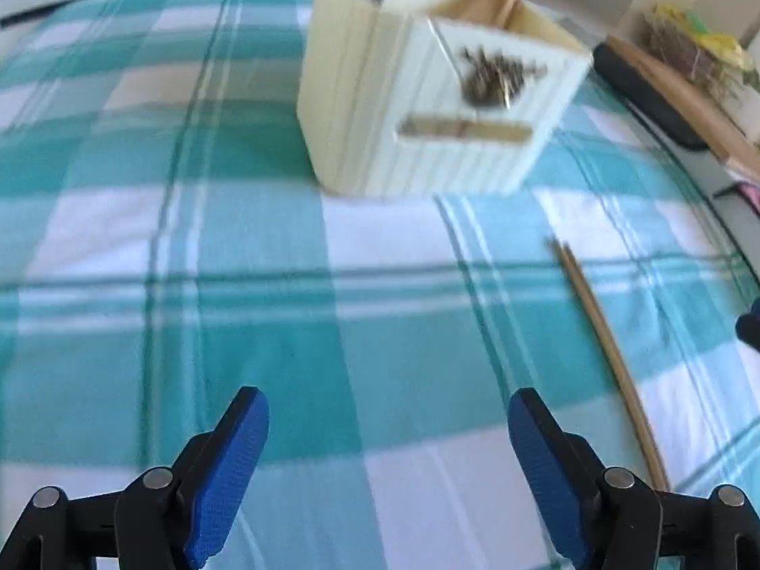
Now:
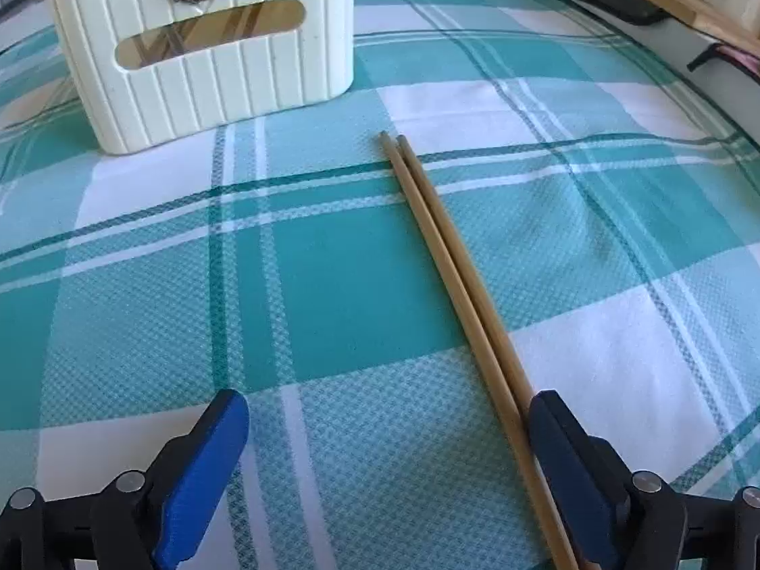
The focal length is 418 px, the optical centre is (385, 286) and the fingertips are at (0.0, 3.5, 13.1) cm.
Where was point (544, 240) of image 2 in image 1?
[641, 331]
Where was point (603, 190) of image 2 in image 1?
[664, 298]
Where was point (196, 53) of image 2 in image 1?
[453, 142]
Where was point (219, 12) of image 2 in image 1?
[485, 120]
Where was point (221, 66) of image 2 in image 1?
[464, 157]
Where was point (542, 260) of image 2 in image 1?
[641, 344]
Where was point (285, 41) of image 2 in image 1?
[509, 151]
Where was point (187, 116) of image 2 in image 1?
[420, 185]
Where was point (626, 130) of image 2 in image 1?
[674, 250]
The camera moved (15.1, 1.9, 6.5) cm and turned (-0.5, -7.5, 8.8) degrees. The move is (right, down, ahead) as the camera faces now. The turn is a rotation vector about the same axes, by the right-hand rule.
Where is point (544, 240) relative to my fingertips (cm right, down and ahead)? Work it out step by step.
Match in image 1: (641, 331)
Lens distortion: too large to triangulate
Depth: about 16.5 cm
Right of the camera: about 6.7 cm
Down from the camera: about -1.9 cm
Offset = (right, down, depth) - fingertips = (6.7, -1.9, 16.5) - (0.0, 3.5, 13.1) = (6.7, -5.4, 3.4) cm
Would closing now pinch that exact spot? no
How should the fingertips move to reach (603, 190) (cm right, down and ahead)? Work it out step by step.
Match in image 1: (664, 298)
Lens distortion: too large to triangulate
Depth: about 18.8 cm
Right of the camera: about 11.1 cm
Down from the camera: about -4.9 cm
Offset = (right, down, depth) - fingertips = (11.1, -4.9, 18.8) - (0.0, 3.5, 13.1) = (11.1, -8.4, 5.7) cm
Would closing now pinch that exact spot? no
